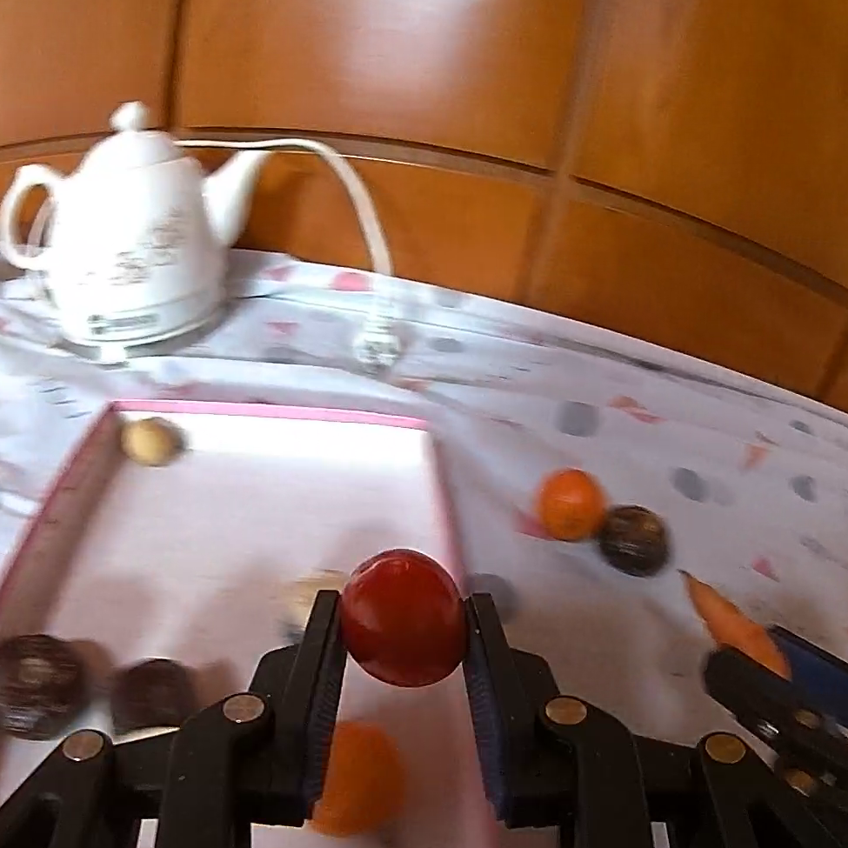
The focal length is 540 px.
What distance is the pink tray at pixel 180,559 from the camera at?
23.1 centimeters
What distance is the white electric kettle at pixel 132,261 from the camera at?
32.5 centimeters
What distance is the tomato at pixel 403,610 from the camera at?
10.4 centimeters
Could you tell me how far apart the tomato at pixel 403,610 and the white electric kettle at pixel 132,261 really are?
33.9 centimeters
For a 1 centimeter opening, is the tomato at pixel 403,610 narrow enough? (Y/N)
N
